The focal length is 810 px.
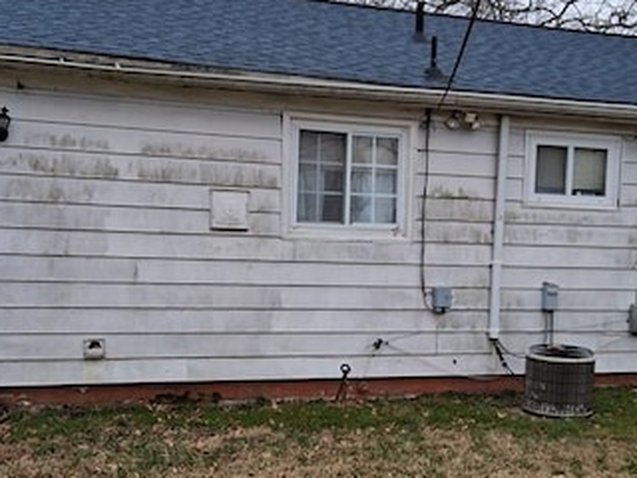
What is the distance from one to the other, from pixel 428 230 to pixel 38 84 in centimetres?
321

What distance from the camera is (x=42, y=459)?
481 centimetres

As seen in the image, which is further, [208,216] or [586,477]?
[208,216]

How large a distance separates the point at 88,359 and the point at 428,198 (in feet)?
9.95

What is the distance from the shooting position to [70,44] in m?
6.12

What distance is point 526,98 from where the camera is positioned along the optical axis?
6.80 m

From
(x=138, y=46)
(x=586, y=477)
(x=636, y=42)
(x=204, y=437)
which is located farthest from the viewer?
(x=636, y=42)

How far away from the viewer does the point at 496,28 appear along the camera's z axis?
9.14 metres

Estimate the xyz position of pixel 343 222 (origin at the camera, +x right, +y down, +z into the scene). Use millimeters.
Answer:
(207, -129, 6715)

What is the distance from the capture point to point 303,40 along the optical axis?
290 inches

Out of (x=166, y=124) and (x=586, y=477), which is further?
(x=166, y=124)

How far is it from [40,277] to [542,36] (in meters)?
6.10

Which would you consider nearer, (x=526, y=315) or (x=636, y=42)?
(x=526, y=315)

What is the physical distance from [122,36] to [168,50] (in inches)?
17.9

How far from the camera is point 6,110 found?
5946 mm

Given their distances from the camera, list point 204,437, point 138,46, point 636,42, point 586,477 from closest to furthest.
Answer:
point 586,477
point 204,437
point 138,46
point 636,42

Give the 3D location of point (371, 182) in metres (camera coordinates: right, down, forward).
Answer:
(0.44, -0.46, 6.77)

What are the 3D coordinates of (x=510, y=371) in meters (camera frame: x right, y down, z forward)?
(1.70, 1.17, 7.04)

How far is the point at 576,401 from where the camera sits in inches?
244

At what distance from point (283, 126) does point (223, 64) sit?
0.66 meters

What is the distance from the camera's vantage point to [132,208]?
6.20m

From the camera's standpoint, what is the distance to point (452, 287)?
6890 millimetres

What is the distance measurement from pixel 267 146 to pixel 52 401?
256cm
